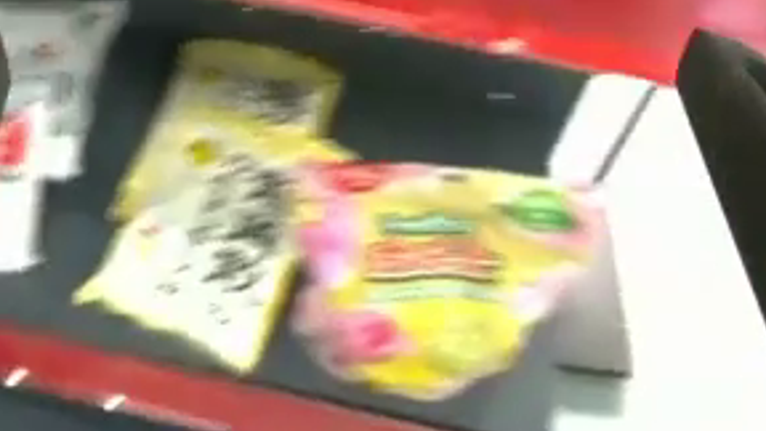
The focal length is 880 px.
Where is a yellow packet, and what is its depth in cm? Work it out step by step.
Location: (448, 251)
Edges: (309, 277), (564, 287)
Size in the image = √((564 - 309)² + (287 - 277)²) = 255 px
Physical size ≈ 15.5 cm
Depth = focal length · physical size / size in the image = 880 · 15.5 / 255 = 53.5 cm
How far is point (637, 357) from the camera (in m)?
1.254
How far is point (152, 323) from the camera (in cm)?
60.9
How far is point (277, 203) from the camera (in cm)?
67.2
